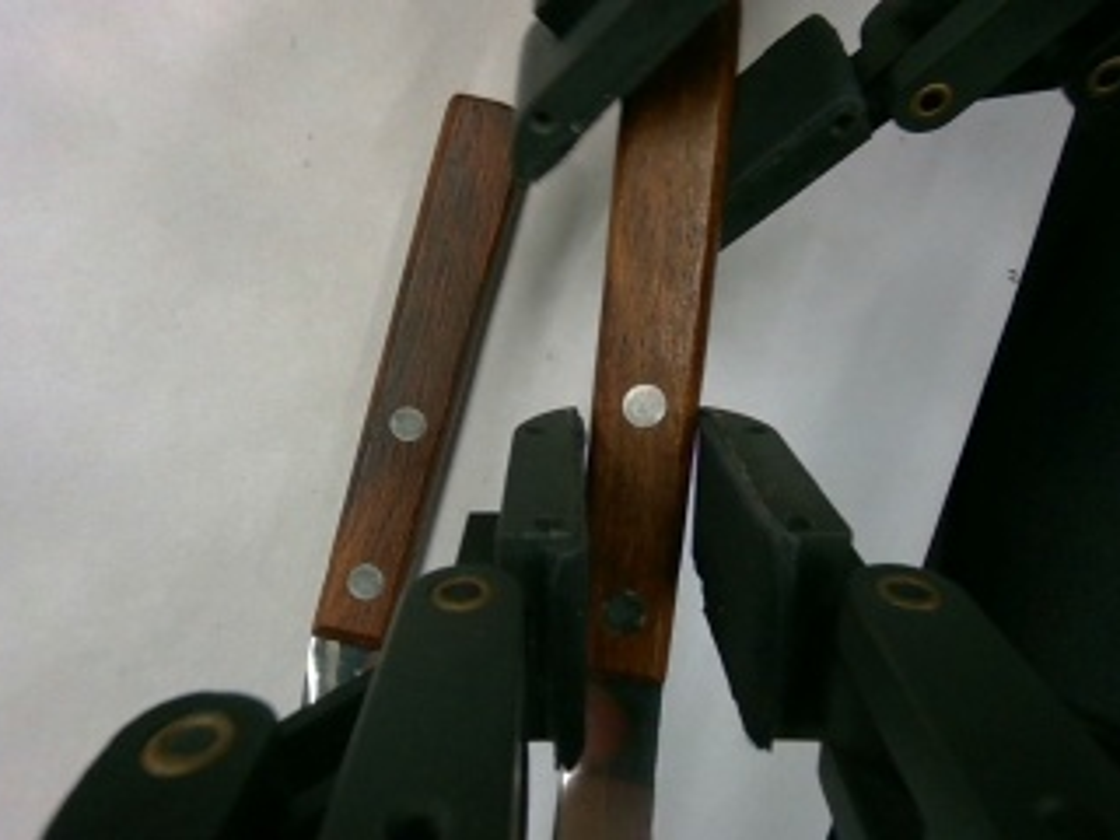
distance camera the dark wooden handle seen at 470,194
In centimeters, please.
13.6
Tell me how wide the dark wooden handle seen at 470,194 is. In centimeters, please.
1.5
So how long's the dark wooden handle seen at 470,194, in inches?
3.8
